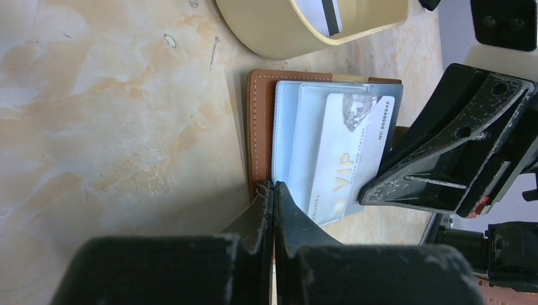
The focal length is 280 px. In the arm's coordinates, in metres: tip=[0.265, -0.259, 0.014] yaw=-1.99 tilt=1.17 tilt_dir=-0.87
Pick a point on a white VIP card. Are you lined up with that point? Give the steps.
White VIP card: pixel (357, 117)
Going straight down, the gripper lands at: (263, 187)
Offset right in the image ≈ 0.040 m
Offset up in the image ≈ 0.042 m
Image right, in the arm's axes = (cos(yaw), sin(yaw)) = (cos(-1.99), sin(-1.99)) = (-0.407, -0.913)
Image up, in the arm's axes = (-sin(yaw), cos(yaw)) = (0.913, -0.407)
Move = offset right × image right + offset up × image up = 0.040 × (-0.407, -0.913) + 0.042 × (0.913, -0.407) = (0.022, -0.054) m
Goal = tip + move = (0.265, -0.259) + (0.022, -0.054) = (0.287, -0.313) m
Distance to move = √(0.022² + (-0.054)²) = 0.058 m
Lined up (within 0.02 m)? 0.058 ≥ 0.02, so no
